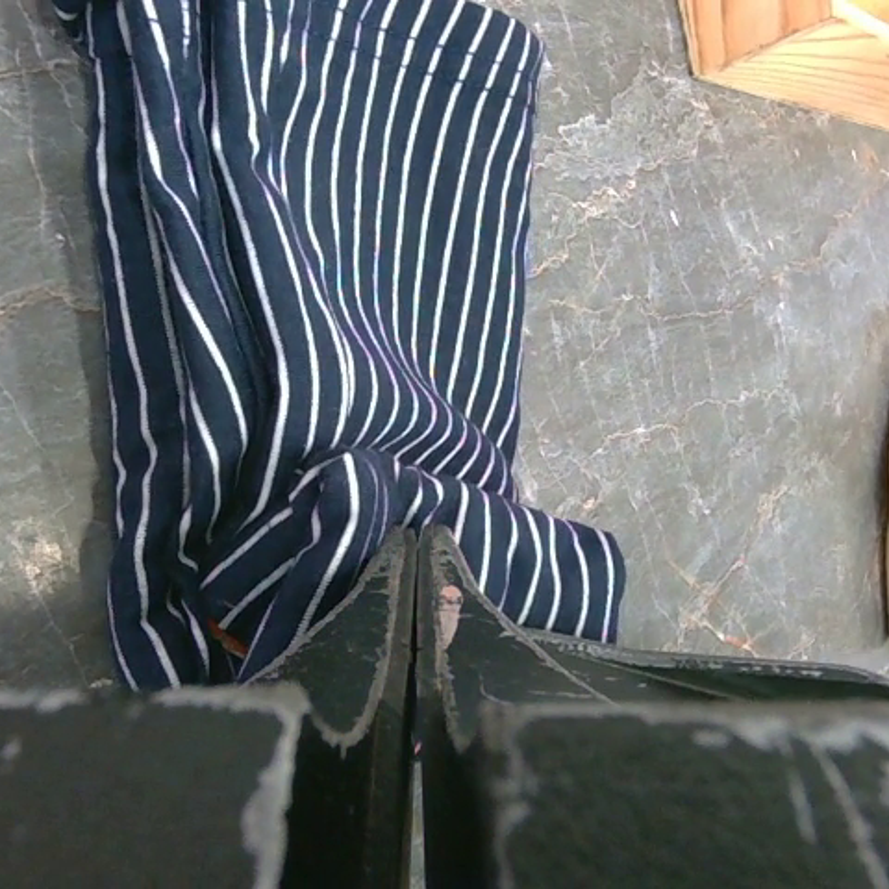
What's the approach-axis offset to the striped cloth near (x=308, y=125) from the fingertips? Round it. Tell me briefly.
7 cm or so.

How far do I need to slide sideways to line up with the striped cloth? Round it. Tell me briefly.
2 cm to the left, roughly.

